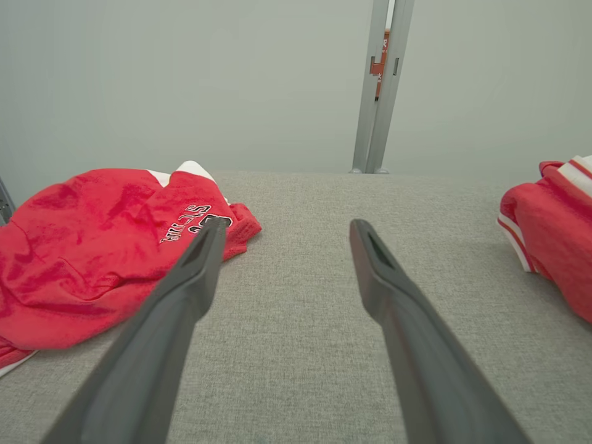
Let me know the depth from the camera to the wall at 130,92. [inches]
Looks like 25.0 in.
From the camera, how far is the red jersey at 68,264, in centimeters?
Around 21.8 cm.
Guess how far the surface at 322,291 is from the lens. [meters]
The surface at 322,291 sits about 0.245 m away.
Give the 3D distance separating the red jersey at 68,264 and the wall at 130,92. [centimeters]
Roughly 56.3 cm in a straight line.
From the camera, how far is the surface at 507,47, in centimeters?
The depth is 62.5 cm.
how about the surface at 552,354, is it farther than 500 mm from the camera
no
